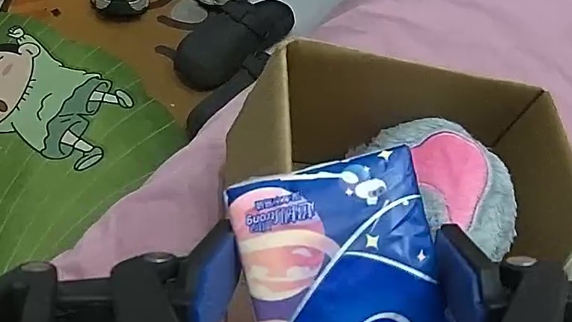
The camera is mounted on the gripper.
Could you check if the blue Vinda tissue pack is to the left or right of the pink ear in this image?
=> left
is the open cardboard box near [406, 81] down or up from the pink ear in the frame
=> up
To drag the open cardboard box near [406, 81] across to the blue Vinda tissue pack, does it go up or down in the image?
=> down
